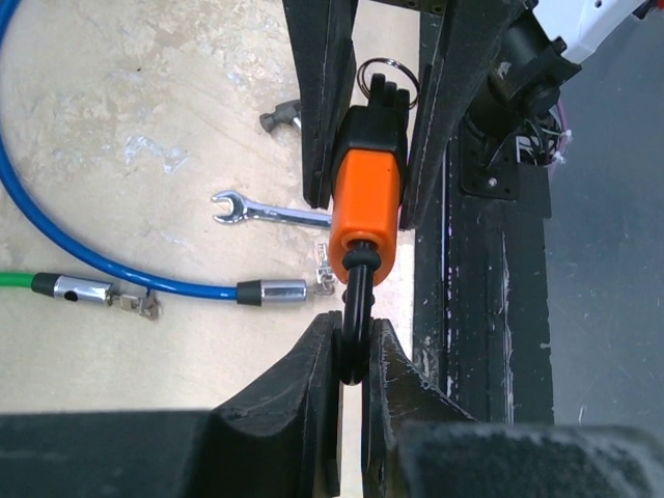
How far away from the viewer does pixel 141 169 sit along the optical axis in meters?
0.443

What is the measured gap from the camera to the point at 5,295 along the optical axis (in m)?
0.393

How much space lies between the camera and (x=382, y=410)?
73 millimetres

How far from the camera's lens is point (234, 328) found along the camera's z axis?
40.9 cm

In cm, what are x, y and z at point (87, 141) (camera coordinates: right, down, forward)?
(-22.8, -10.1, 44.4)

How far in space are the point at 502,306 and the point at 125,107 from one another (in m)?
0.428

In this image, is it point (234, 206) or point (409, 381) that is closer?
point (409, 381)

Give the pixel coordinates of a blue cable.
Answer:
(8, 181)

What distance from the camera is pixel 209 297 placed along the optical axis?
1.311 feet

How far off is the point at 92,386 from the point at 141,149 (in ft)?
0.715

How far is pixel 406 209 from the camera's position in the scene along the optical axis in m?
0.146

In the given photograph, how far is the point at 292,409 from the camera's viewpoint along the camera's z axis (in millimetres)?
74

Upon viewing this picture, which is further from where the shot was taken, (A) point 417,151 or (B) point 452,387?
(B) point 452,387

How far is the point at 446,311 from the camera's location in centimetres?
44.1

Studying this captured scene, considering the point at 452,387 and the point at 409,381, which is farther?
the point at 452,387

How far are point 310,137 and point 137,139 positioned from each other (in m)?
0.370

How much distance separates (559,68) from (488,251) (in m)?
0.188

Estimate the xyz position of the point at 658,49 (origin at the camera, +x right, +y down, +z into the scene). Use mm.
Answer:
(479, -294, 603)
